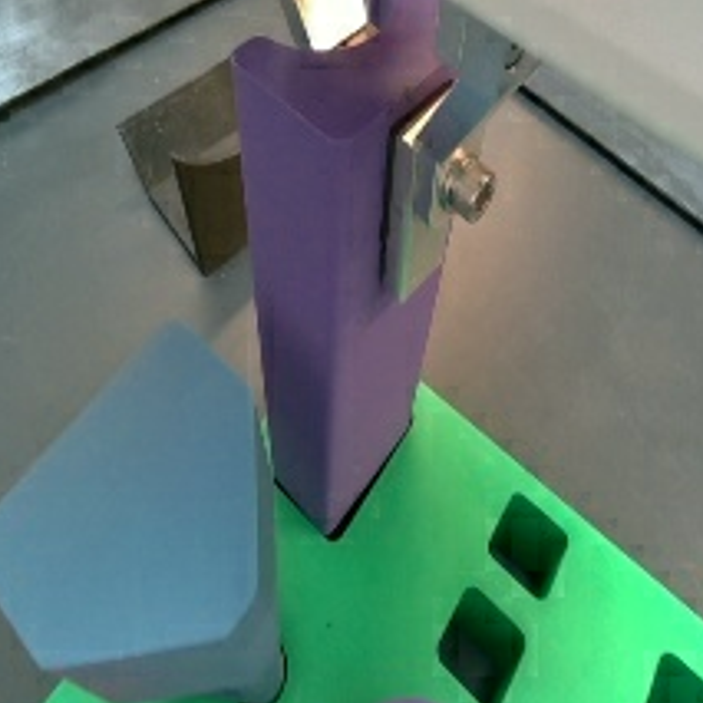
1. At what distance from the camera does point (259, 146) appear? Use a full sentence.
Looking through the camera, point (259, 146) is about 136 mm away.
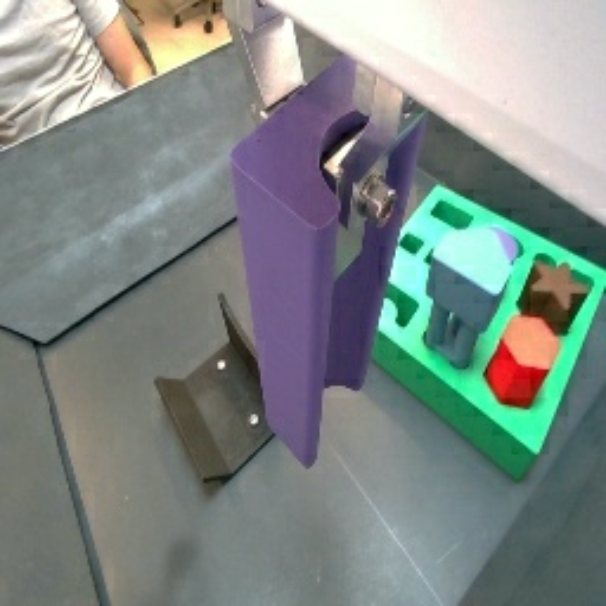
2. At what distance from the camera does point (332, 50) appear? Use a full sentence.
Looking through the camera, point (332, 50) is about 713 mm away.
